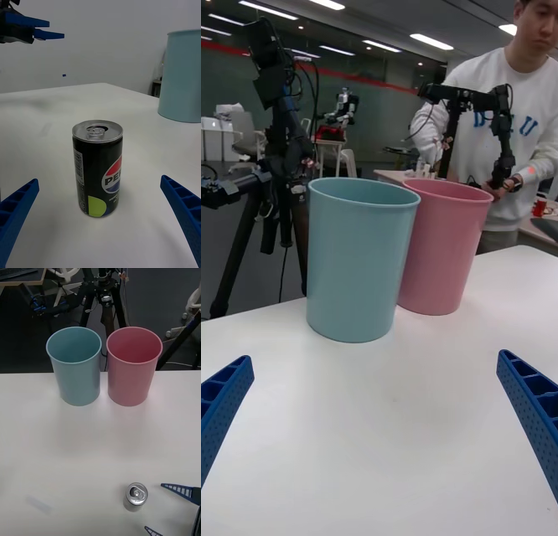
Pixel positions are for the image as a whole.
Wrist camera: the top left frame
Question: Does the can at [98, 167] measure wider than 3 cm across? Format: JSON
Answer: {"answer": true}

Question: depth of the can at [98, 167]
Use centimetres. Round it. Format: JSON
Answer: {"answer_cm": 16}

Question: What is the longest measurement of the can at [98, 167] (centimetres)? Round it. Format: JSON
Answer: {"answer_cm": 11}

